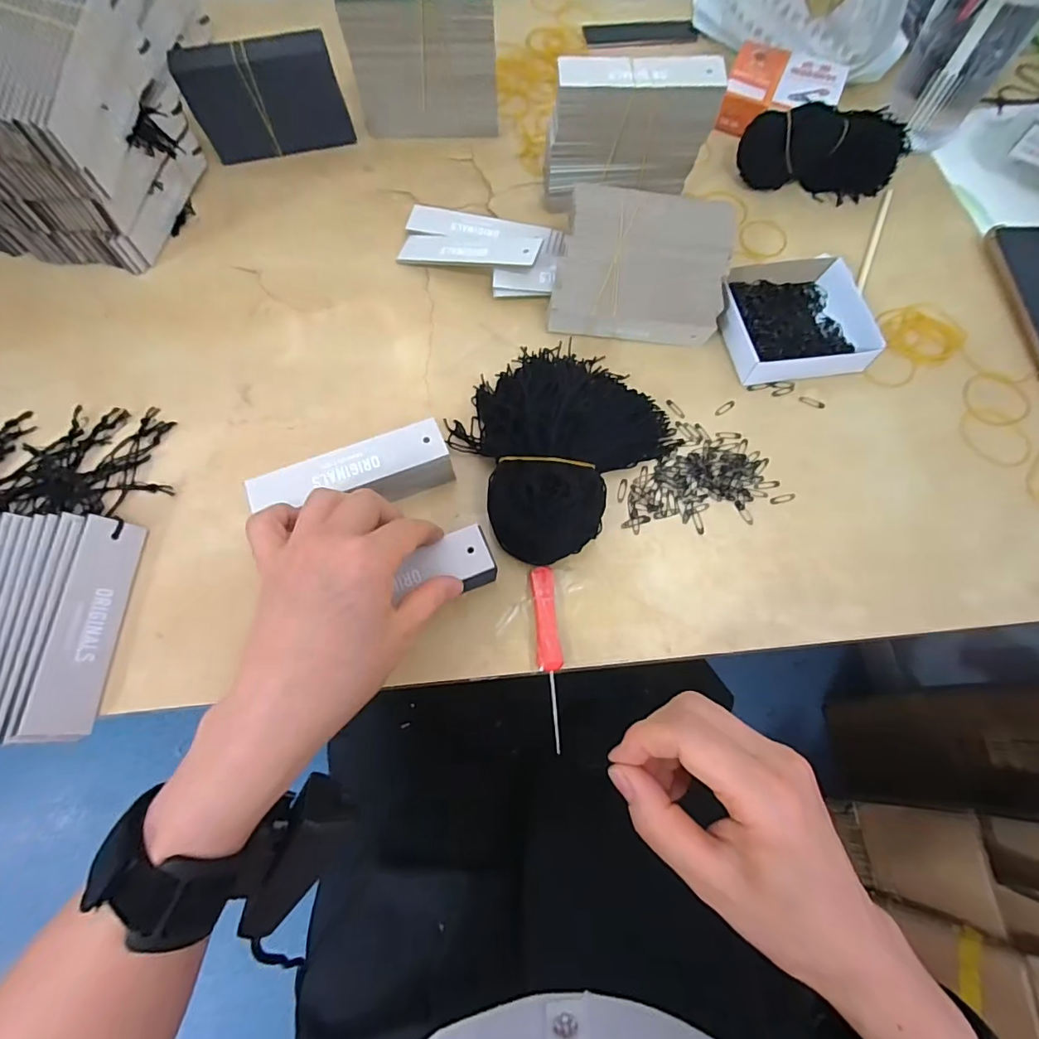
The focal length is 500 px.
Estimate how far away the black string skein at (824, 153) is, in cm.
47.1
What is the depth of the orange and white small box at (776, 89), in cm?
51.8
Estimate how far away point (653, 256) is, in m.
0.385
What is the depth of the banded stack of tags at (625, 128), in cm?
42.3
